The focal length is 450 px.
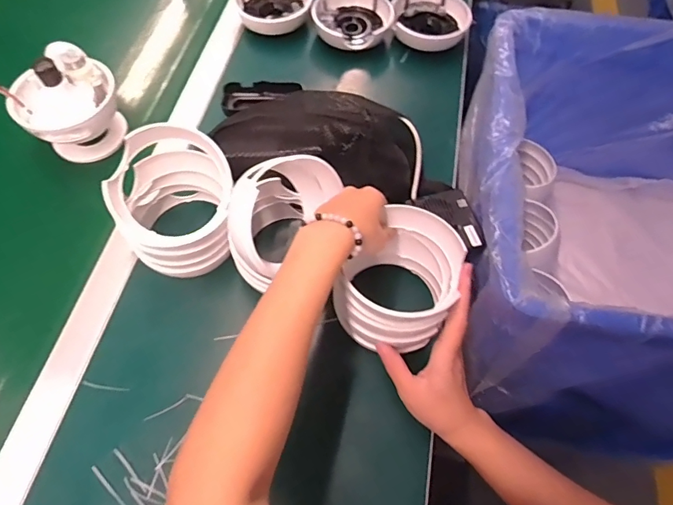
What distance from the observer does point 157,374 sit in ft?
1.459

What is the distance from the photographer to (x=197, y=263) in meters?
0.471

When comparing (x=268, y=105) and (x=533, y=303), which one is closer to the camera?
(x=533, y=303)

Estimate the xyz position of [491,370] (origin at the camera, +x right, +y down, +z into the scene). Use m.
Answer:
(0.160, 0.122, 0.460)

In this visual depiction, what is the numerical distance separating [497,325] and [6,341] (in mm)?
968

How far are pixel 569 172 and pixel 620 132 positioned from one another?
0.331ft

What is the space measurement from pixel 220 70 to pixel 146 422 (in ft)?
1.586

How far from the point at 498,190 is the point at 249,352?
0.279m

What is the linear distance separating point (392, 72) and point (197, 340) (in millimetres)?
471

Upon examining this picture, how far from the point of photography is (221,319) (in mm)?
469

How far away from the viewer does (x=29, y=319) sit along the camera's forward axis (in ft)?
3.087

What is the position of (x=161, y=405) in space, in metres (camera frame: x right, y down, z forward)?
(-0.171, 0.149, 0.436)

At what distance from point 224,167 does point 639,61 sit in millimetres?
545

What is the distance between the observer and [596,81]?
1.995 ft

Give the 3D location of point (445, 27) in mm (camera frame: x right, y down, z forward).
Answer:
(169, -347, 690)

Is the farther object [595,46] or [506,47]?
[595,46]

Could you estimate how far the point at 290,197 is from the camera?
0.509m

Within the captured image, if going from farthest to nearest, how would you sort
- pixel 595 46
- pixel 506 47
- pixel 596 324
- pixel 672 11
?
pixel 672 11 → pixel 595 46 → pixel 506 47 → pixel 596 324

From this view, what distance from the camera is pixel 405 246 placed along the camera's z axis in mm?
472

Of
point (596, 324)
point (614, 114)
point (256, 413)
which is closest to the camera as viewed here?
point (256, 413)

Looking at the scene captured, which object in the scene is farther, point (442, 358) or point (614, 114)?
point (614, 114)

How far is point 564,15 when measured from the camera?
55.1cm

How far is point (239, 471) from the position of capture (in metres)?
0.250
